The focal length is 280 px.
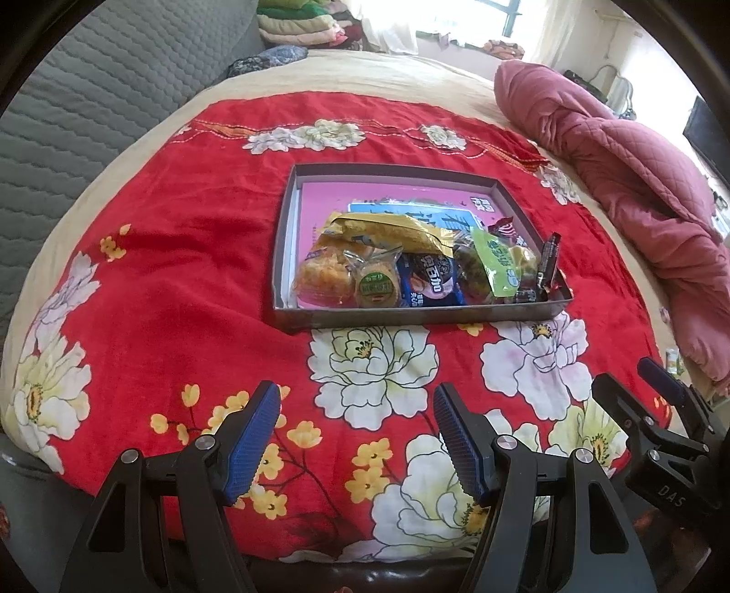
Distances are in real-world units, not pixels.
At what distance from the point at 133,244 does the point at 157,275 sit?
2.57 inches

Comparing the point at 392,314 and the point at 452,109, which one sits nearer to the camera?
the point at 392,314

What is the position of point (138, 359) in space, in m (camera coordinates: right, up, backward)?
(-0.191, -0.041, -0.186)

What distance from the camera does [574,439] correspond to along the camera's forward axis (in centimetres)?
18.4

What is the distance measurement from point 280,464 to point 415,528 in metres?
0.105

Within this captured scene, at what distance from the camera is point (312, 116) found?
45.3 centimetres

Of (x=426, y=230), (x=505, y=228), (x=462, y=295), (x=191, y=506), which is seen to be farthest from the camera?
(x=505, y=228)

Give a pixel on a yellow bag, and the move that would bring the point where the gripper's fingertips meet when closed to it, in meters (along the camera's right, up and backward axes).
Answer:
(387,230), offset (0.023, 0.101, -0.089)

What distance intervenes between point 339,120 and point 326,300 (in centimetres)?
41.7

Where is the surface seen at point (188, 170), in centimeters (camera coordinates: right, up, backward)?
(-26.3, 21.8, -33.4)

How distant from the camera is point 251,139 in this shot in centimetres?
39.5

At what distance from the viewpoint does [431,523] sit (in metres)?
0.154

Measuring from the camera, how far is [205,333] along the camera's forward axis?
0.669 feet

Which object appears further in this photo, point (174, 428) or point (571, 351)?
point (571, 351)

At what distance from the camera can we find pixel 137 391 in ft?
0.570

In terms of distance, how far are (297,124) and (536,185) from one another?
463mm

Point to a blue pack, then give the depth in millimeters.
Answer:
[428, 280], 233 millimeters

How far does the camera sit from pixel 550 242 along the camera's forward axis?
0.242 m

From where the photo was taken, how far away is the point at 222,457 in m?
0.067

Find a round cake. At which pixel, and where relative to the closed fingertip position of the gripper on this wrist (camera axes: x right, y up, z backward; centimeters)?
[375, 283], offset (1.3, 5.7, -8.0)
